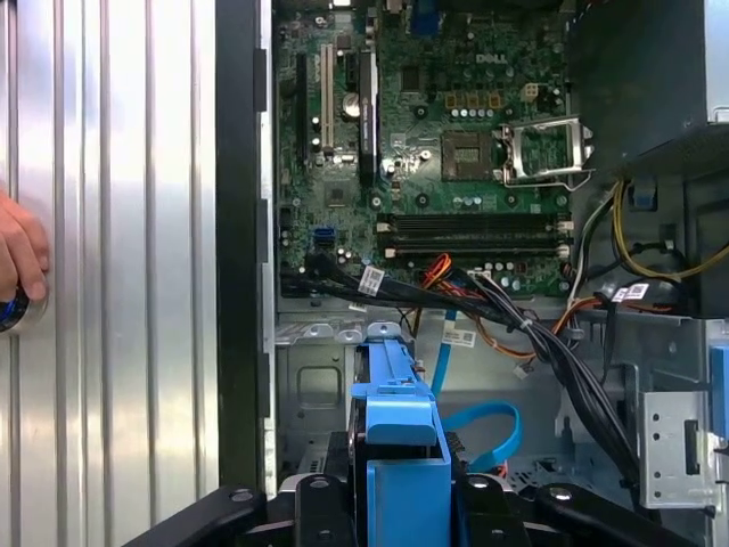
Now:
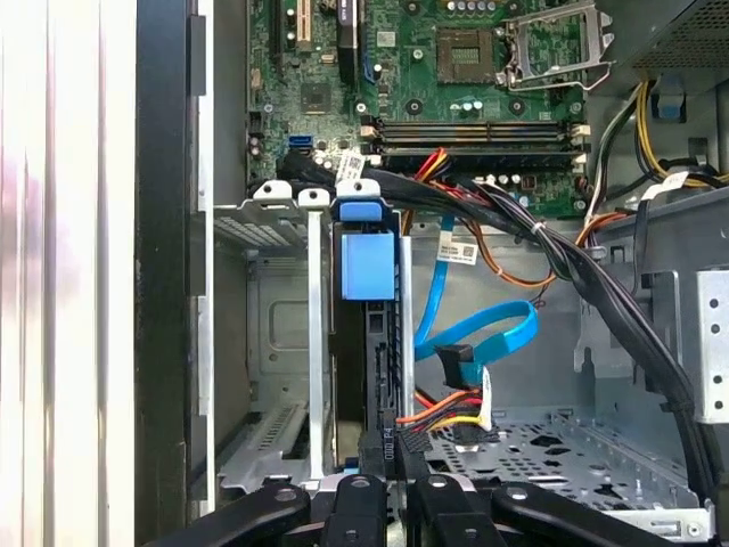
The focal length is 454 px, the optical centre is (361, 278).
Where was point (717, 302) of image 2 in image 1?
[658, 416]
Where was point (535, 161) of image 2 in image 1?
[526, 253]
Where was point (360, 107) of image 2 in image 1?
[376, 201]
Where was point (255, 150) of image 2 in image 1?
[286, 242]
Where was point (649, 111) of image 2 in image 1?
[625, 203]
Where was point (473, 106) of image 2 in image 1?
[473, 201]
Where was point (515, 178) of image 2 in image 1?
[509, 265]
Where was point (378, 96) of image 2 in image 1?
[391, 191]
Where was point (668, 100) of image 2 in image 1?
[641, 192]
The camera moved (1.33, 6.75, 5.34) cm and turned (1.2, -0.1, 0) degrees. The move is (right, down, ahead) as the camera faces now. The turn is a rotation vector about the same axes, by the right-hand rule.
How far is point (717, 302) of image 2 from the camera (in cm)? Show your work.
In image 1: (658, 416)
Lens distortion: small
Corrected for the turn = (658, 416) rotated by (-1.2, 0.1, 0) degrees = (661, 427)
Parallax in y = 427 − 302 = 125 px
Pixels from centre = 427 − 278 = 149 px
Depth = (focal length × move down − pixels from centre × move ahead) / parallax = (454 × 6.75 − 149 × 5.34) / 125 = (3064.5 − 795.66) / 125 = 2268.84 / 125 = 18.2 cm
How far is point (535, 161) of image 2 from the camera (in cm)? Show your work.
In image 1: (526, 253)
Lens distortion: small
Corrected for the turn = (526, 253) rotated by (-1.2, 0.1, 0) degrees = (527, 263)
Parallax in y = 263 − 161 = 102 px
Pixels from centre = 263 − 278 = -15 px
Depth = (focal length × move down − pixels from centre × move ahead) / parallax = (454 × 6.75 − (-15) × 5.34) / 102 = (3064.5 − (-80.1)) / 102 = 3144.6 / 102 = 30.8 cm
